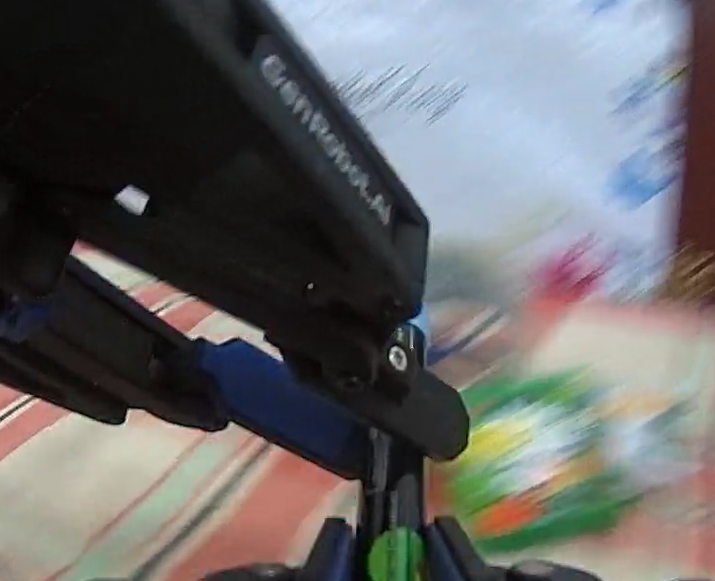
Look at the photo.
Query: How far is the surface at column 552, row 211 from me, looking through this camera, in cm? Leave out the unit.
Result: 49.3
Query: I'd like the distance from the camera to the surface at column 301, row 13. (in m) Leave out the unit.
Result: 0.528
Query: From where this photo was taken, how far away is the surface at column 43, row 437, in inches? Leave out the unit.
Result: 12.8
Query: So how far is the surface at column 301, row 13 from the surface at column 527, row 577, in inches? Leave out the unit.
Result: 19.9
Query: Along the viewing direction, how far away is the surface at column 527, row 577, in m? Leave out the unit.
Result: 0.094
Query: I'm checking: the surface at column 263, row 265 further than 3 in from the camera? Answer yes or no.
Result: yes
